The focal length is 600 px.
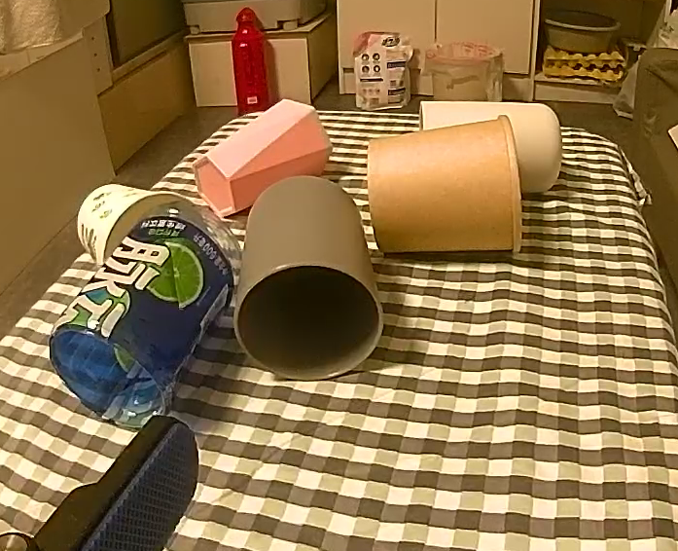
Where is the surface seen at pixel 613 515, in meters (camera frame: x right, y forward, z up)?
(0.106, 0.210, -0.099)

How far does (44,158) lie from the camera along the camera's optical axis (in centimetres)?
141.2

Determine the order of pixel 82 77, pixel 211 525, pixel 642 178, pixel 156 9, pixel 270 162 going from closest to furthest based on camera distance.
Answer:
pixel 211 525
pixel 270 162
pixel 642 178
pixel 82 77
pixel 156 9

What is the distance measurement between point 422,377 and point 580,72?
1.963 metres

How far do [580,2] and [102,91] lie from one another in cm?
166.6

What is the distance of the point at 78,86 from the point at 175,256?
147.5 cm

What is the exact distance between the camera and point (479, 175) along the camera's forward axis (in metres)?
0.330

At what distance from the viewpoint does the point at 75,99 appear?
59.24 inches

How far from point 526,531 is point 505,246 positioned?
18.3 cm

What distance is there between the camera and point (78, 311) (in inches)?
9.94

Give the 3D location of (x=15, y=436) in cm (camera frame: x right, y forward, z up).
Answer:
(-17.4, 27.6, -8.4)

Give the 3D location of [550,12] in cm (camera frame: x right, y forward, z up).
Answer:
(73.5, 192.5, 95.6)

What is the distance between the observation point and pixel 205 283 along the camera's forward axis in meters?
0.298

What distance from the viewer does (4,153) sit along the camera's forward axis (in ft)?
4.141

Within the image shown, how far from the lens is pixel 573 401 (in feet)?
0.871

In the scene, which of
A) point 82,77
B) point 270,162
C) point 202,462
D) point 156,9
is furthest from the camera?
point 156,9

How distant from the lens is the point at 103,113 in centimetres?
169.0

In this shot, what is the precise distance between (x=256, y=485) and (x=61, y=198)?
147.8cm

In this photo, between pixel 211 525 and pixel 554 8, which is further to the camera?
pixel 554 8

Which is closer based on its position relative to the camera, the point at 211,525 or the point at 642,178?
the point at 211,525

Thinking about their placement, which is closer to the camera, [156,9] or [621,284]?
[621,284]

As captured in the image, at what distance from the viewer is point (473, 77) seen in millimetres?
1743

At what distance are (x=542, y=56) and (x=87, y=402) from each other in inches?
80.78
